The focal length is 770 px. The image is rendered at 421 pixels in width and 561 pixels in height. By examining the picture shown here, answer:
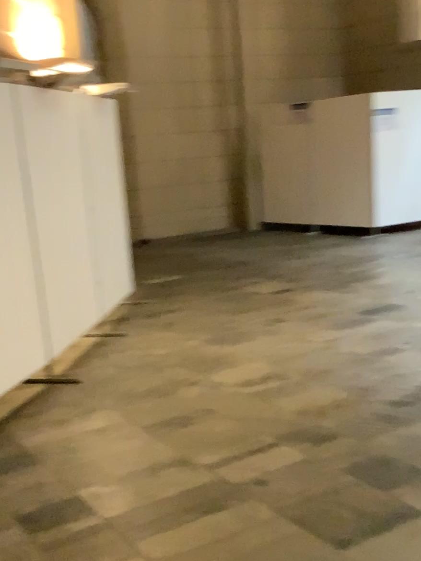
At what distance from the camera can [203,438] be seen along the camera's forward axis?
3.98 metres

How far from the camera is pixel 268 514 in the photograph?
10.3 ft

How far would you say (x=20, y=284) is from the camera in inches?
189

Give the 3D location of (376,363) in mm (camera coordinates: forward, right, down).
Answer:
(4945, 1069, 536)

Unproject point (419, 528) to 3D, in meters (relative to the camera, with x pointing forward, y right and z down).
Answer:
(2.92, 0.81, 0.96)

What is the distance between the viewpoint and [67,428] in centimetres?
427

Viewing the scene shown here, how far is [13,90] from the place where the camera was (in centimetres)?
474

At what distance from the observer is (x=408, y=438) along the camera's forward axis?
3.79 meters

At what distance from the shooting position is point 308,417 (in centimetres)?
417

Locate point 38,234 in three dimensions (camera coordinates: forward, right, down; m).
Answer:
(5.02, -1.12, -0.30)

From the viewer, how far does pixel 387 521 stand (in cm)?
299

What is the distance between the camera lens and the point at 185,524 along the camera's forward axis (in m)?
3.09
